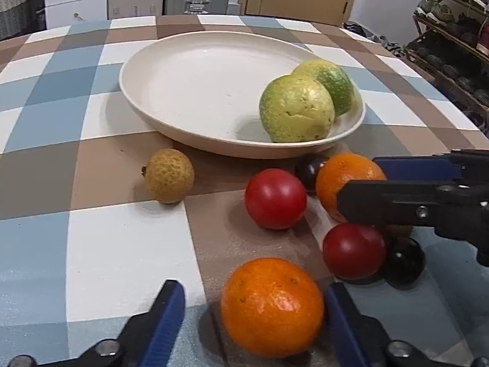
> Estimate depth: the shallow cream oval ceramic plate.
approximately 0.304 meters
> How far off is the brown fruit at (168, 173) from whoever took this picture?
approximately 0.183 meters
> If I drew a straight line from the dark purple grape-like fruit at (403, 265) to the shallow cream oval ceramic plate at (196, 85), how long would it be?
approximately 0.259 meters
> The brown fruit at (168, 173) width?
approximately 0.032 meters
